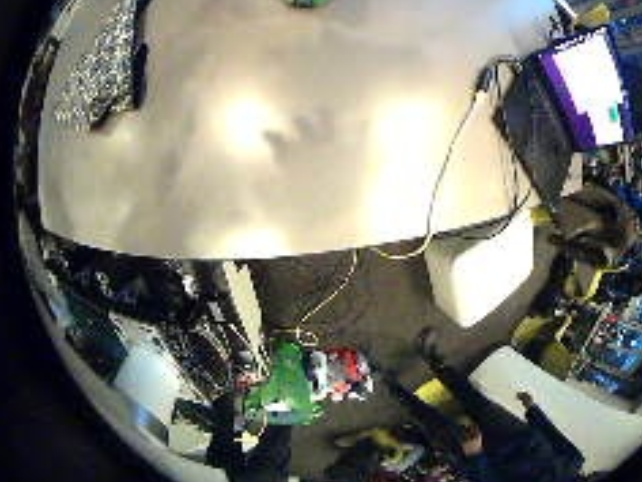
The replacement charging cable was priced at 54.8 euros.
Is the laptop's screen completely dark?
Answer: No, it is lit.
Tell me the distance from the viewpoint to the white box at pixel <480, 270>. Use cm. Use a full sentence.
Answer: The white box at pixel <480, 270> has a depth from the camera of 79.3 centimetres.
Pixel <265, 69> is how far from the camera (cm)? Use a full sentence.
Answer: From where the picture was taken, pixel <265, 69> is about 20.9 centimetres away.
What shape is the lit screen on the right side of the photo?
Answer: The lit screen is roughly rectangular.
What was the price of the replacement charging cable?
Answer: 54.8 euros
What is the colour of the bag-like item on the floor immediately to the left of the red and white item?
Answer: Bright green
